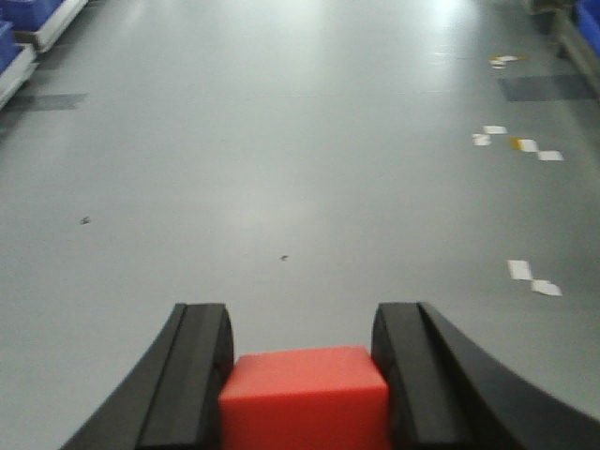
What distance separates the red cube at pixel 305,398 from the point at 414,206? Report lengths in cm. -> 143 cm.
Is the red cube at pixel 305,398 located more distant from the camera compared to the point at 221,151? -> Nope.
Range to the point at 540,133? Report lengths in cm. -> 164 cm.
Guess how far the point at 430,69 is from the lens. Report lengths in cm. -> 200 cm.
